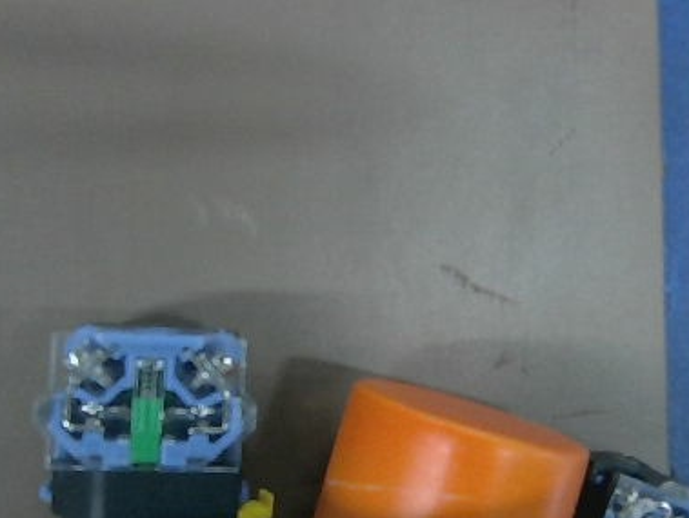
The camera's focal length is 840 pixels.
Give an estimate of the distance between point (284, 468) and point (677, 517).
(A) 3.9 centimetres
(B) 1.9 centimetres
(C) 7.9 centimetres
(C) 7.9 centimetres
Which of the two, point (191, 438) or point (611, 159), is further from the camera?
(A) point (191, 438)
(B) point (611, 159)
(B) point (611, 159)
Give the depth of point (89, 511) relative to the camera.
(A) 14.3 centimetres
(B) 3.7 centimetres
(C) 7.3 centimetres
(A) 14.3 centimetres
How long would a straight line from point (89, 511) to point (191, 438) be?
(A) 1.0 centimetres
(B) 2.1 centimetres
(B) 2.1 centimetres
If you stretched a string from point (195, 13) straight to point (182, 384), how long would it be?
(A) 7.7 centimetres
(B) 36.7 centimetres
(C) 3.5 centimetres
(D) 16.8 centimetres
(A) 7.7 centimetres
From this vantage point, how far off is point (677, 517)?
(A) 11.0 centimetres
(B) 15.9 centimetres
(B) 15.9 centimetres
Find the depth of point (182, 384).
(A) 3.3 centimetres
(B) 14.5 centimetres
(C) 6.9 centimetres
(B) 14.5 centimetres
